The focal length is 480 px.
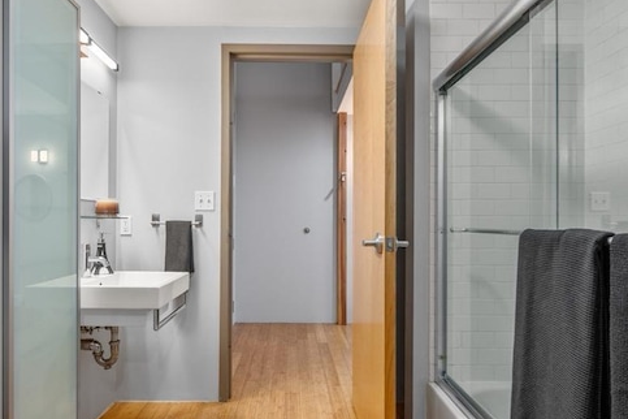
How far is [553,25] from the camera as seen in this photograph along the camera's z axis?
1.71 metres

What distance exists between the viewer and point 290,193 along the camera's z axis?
16.0 ft

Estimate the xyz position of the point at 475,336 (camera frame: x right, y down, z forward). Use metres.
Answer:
(0.68, 0.54, 2.05)

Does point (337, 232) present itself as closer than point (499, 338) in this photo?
No

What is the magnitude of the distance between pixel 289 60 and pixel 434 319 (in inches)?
67.3

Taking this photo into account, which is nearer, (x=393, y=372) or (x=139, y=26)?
(x=393, y=372)

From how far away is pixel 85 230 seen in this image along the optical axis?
234 centimetres

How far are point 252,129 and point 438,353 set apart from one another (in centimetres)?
330

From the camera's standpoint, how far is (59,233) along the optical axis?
1675mm

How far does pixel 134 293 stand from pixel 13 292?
0.63 m

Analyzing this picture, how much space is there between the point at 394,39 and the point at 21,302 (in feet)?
5.13

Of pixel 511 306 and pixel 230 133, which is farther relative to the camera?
pixel 230 133

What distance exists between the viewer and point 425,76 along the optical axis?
88.1 inches

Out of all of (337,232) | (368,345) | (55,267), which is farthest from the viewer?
(337,232)

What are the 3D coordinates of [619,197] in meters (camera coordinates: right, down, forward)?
(1.24, -0.05, 2.02)

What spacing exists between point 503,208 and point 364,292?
0.71m

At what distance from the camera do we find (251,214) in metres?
4.84

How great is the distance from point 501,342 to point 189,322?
1.68 metres

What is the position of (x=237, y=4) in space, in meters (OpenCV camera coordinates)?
(-0.41, -1.08, 2.54)

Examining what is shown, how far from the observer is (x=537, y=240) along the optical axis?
3.51 ft

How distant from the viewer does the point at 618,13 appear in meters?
2.08

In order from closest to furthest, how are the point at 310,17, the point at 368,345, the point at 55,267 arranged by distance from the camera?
1. the point at 55,267
2. the point at 368,345
3. the point at 310,17

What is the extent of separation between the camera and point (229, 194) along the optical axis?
2763 millimetres
